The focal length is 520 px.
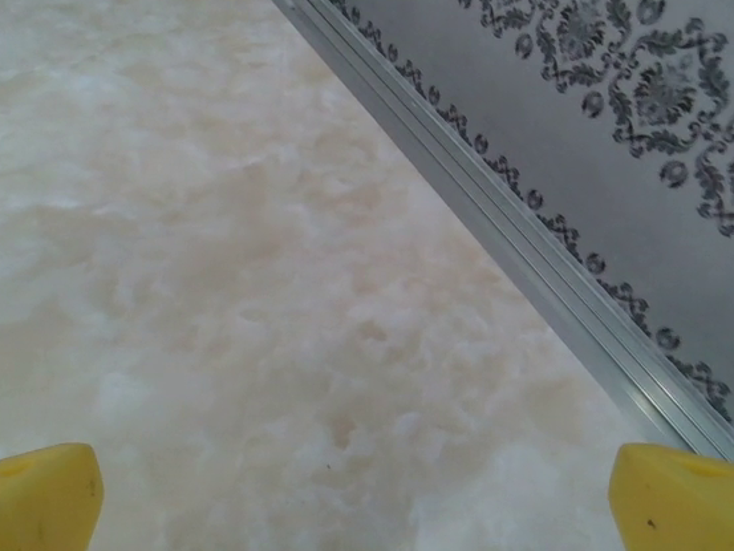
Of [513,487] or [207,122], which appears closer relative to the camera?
[513,487]

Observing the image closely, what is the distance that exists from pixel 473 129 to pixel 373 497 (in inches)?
10.18

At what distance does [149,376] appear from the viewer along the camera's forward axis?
8.29 inches

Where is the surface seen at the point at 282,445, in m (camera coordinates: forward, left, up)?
(0.205, 0.034, -0.067)

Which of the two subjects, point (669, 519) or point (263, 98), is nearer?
point (669, 519)

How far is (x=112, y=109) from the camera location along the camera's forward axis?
0.952 ft

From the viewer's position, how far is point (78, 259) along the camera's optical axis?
23.4 centimetres

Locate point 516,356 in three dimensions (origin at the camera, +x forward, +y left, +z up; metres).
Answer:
(0.247, -0.070, -0.038)

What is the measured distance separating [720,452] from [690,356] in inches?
2.13

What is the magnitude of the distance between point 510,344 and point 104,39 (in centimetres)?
30.5

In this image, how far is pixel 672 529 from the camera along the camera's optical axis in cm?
7.8

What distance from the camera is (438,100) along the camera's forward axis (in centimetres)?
38.4

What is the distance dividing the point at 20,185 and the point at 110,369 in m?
0.114

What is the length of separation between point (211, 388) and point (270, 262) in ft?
0.222

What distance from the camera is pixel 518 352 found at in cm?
24.8

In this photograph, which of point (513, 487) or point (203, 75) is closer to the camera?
point (513, 487)

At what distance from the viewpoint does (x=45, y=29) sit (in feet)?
1.042

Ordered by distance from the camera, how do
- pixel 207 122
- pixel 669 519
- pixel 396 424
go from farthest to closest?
pixel 207 122
pixel 396 424
pixel 669 519

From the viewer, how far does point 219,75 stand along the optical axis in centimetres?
32.3

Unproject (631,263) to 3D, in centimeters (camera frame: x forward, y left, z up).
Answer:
(29.2, -14.7, 0.7)

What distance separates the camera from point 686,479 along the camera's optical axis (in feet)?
0.249

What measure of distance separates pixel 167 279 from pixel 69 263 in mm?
44

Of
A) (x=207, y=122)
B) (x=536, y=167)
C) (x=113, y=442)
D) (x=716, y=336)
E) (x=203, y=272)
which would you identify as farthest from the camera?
(x=536, y=167)
